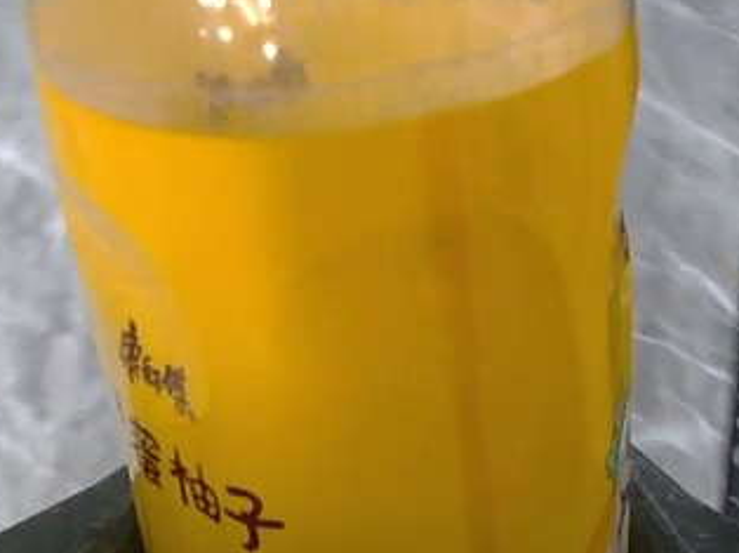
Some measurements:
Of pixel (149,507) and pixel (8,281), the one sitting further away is pixel (8,281).
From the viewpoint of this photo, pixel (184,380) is 6.9 centimeters away.
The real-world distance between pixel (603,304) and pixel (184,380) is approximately 3.4 centimeters.
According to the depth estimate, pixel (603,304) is 7.6 centimeters from the camera.
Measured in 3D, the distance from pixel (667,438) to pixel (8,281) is 21.4 centimeters.
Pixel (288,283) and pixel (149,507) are 3.4 centimeters apart.
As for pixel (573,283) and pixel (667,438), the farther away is pixel (667,438).
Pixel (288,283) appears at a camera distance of 6.3 centimeters.
